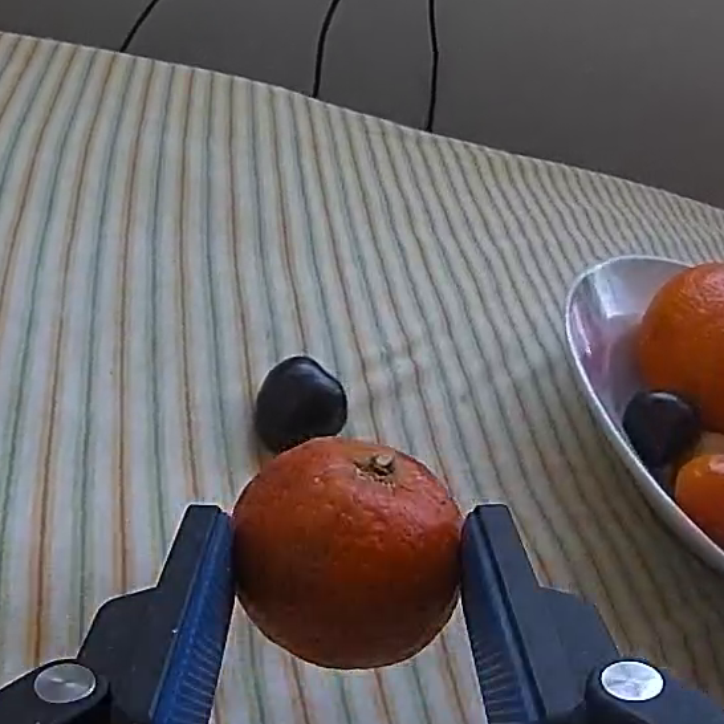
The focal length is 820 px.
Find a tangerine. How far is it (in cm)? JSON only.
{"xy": [345, 535], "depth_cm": 11.3}
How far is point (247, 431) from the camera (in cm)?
21.9
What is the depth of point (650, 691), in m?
0.074
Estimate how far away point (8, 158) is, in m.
0.271
